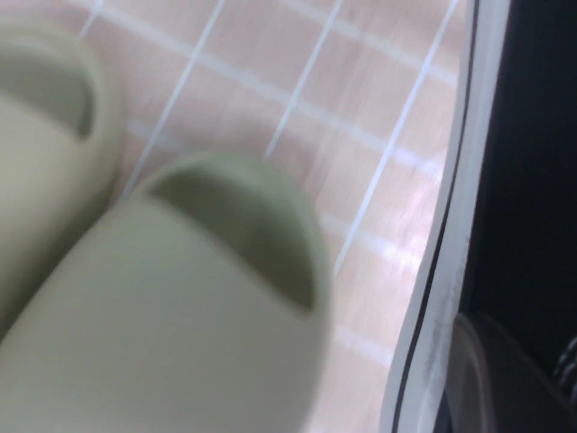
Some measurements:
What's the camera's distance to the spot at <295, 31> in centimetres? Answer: ~25.1 centimeters
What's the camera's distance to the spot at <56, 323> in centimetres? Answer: ~16.3 centimeters
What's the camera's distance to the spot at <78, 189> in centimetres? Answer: ~20.0 centimeters
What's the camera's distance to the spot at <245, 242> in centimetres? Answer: ~22.3 centimeters
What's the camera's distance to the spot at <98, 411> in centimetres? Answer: ~15.5 centimeters
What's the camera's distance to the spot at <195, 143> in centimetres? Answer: ~24.0 centimeters
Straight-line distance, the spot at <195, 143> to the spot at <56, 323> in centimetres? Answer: ~10.4 centimeters
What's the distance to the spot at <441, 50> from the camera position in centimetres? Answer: ~25.3 centimeters
